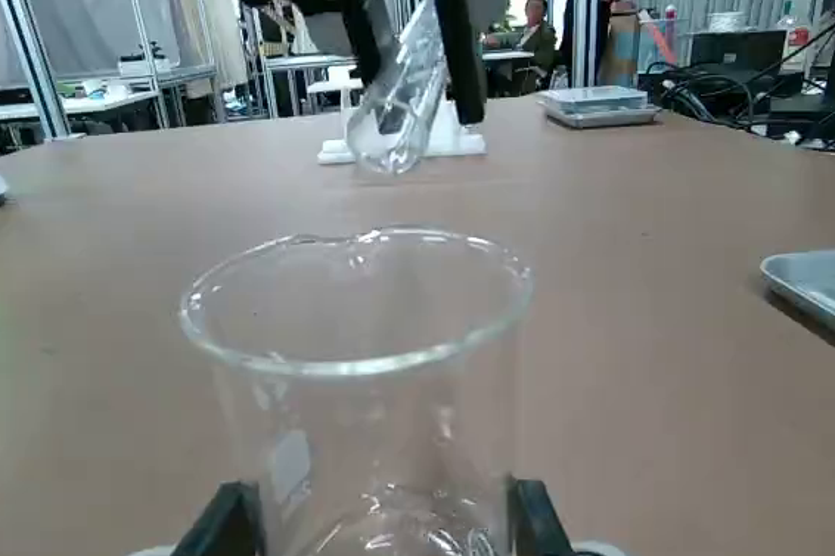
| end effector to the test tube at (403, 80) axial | 9.9cm. |
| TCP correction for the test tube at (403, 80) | 0.1cm to the right; 13.4cm up. |
